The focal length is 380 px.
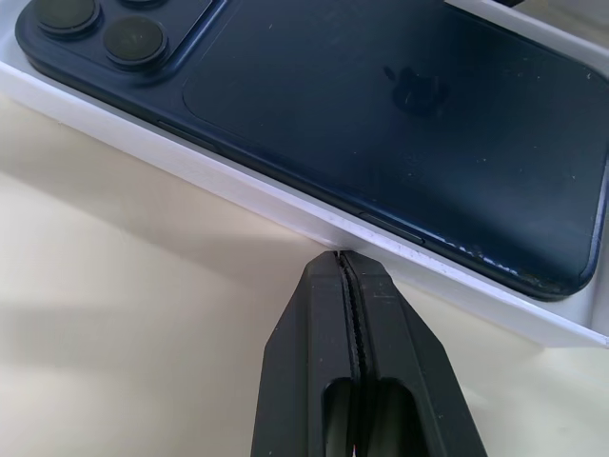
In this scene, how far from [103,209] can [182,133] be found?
0.04 meters

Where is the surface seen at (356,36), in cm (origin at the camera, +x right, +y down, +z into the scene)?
(1.4, -5.3, 10.2)

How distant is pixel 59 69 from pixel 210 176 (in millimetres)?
43

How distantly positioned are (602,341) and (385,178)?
0.208ft

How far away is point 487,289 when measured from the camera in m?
0.09

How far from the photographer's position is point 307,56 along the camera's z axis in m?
0.10

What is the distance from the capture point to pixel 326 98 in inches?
3.77

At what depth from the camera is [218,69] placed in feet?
0.31

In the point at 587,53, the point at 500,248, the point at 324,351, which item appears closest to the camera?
the point at 324,351

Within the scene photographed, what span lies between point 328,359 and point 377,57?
0.08m

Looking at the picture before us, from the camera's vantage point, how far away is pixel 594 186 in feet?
0.32

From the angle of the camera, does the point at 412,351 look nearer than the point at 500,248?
Yes

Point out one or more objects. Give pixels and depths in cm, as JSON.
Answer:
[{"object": "white box", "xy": [239, 186], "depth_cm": 9.3}]

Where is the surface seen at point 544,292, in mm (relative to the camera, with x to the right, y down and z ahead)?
(56, 15, 87)

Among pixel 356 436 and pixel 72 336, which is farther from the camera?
pixel 72 336

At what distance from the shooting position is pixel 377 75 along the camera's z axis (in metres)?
0.10

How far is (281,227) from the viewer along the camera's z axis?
0.11 metres

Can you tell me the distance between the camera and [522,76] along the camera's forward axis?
10.8 centimetres
